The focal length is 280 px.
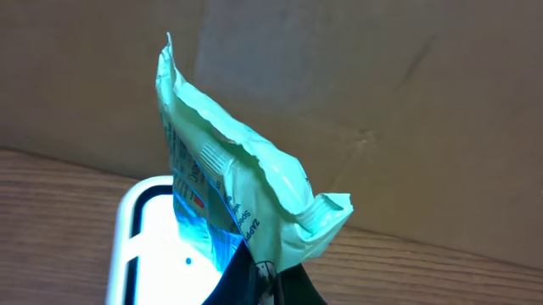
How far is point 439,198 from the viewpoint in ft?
0.89

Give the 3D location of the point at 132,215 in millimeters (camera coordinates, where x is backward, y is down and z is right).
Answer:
(-158, 37, -79)

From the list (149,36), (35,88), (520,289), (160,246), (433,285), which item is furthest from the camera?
(520,289)

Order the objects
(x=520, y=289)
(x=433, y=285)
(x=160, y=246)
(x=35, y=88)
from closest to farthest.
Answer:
(x=160, y=246), (x=35, y=88), (x=433, y=285), (x=520, y=289)

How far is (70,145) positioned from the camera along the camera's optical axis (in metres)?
0.26

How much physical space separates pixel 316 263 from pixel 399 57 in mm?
194

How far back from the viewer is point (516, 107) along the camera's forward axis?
0.20 metres

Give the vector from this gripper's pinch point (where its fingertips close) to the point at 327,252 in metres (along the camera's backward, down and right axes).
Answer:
(-0.181, 0.067, 0.058)

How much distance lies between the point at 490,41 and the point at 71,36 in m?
0.28

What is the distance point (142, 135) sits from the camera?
0.801ft

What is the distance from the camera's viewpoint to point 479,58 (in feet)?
0.58

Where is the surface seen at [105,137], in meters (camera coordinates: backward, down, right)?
(-0.250, -0.012, -0.149)

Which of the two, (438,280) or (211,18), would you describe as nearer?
(211,18)

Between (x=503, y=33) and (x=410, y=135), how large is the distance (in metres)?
0.09

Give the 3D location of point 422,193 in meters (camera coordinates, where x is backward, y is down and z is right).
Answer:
(-0.268, 0.041, 0.150)

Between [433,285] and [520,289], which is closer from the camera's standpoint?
[433,285]

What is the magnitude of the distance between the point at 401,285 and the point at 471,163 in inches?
5.34

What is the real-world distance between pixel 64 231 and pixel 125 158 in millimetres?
78

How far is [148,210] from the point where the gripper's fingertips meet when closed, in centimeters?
9.9

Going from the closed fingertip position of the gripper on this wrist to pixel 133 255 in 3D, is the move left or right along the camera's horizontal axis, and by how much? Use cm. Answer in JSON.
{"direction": "left", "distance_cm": 7.4}

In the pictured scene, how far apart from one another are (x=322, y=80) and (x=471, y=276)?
0.29 metres

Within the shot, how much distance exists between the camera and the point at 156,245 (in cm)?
15.6

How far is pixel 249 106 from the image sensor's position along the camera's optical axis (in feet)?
0.71

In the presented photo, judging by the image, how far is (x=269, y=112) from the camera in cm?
21.8

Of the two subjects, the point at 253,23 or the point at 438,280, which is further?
the point at 438,280

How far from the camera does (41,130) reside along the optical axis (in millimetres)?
253

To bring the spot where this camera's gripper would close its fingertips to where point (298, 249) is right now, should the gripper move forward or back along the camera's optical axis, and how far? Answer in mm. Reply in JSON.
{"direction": "back", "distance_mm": 20}
